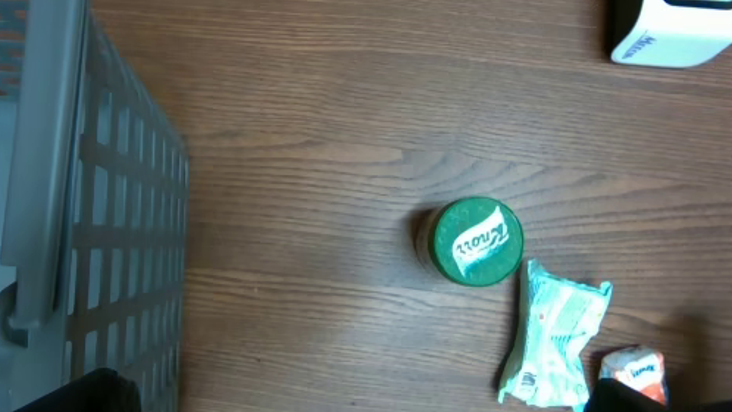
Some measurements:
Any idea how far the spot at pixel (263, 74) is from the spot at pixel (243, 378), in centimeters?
Just about 26.9 cm.

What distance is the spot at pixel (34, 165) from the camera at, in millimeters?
147 mm from the camera.

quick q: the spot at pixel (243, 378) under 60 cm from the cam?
yes

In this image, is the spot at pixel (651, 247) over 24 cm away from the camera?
yes

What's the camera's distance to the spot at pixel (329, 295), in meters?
Roughly 0.416 m from the viewpoint.

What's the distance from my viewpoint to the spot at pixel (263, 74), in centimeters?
Looks like 43.1 cm.

